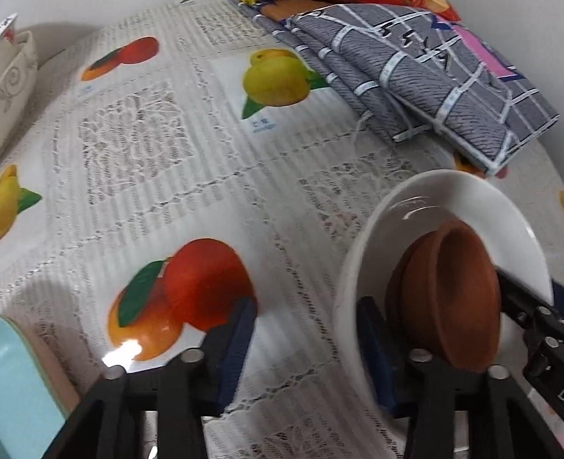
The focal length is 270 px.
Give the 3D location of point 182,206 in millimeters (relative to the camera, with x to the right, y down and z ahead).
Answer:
(-56, -13, 148)

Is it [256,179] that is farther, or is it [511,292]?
[256,179]

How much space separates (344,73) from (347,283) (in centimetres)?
15.2

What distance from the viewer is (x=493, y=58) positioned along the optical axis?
19.7cm

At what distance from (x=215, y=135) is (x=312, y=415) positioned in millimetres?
173

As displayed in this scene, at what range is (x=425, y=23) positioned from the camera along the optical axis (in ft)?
0.584

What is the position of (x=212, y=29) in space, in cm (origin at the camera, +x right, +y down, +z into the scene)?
(-7.4, -19.8, 21.3)

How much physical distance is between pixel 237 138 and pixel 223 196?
0.139 ft

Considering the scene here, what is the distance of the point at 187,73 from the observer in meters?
0.184

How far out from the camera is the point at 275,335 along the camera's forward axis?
0.129 m

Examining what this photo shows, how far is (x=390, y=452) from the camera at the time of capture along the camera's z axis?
0.108 m

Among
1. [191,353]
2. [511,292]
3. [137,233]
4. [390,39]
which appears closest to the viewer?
[191,353]

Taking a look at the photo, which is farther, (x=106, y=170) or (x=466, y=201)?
(x=106, y=170)

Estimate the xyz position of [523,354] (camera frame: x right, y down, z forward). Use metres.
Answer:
(0.123, 0.065, 0.088)

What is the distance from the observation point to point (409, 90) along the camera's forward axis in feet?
0.445

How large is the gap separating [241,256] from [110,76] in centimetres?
20.6

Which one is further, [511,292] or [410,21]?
[410,21]

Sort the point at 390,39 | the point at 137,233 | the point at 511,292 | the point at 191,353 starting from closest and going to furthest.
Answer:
the point at 191,353, the point at 511,292, the point at 137,233, the point at 390,39

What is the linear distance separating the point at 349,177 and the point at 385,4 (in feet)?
0.643

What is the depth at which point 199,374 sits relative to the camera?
0.228ft

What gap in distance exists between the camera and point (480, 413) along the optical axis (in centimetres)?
4.8

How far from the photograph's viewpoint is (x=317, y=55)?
0.183 metres

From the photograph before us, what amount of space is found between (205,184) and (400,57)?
0.144 m
